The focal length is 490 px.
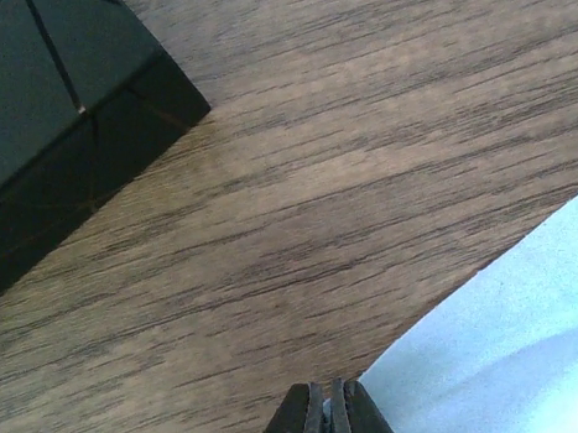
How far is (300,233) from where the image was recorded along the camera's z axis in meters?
0.102

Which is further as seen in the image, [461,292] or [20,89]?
[461,292]

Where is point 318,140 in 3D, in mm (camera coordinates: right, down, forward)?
(6, -16, 103)

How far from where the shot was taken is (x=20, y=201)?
0.273ft

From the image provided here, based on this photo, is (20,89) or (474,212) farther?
(474,212)

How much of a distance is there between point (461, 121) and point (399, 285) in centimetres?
3.7

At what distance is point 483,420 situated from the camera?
0.300ft

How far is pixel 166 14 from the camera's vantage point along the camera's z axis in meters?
0.111

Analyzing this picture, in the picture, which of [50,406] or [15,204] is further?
[50,406]

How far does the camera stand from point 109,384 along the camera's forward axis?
0.102 metres

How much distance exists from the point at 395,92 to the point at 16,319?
0.094 meters

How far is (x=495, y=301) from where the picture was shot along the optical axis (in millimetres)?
94

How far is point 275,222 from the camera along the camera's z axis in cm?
10.2

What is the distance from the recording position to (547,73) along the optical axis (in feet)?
0.327

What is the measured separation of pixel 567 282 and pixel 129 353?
3.59 inches

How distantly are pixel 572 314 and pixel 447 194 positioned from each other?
0.114 ft

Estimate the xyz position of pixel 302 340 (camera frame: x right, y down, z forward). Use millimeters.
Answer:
(3, 26, 99)

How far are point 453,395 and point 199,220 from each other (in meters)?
0.063

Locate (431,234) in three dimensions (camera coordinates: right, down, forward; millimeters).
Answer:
(30, 4, 98)

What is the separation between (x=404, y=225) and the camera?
99 millimetres

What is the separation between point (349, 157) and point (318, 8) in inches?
1.34
